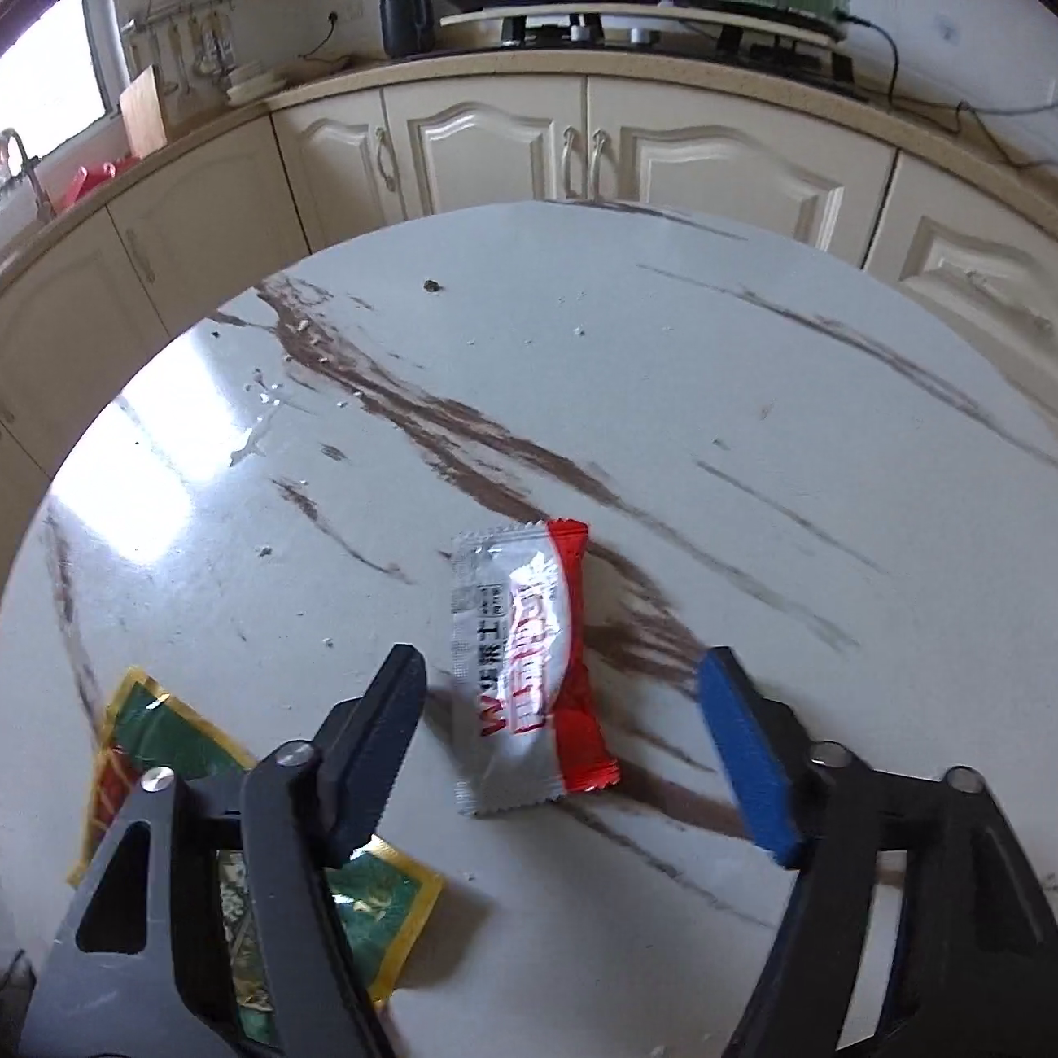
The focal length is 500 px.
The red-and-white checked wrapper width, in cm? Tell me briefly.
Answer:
The red-and-white checked wrapper is roughly 3.3 cm across.
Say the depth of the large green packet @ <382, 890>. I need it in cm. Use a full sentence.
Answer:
The scene depth at the large green packet @ <382, 890> is 9.0 cm.
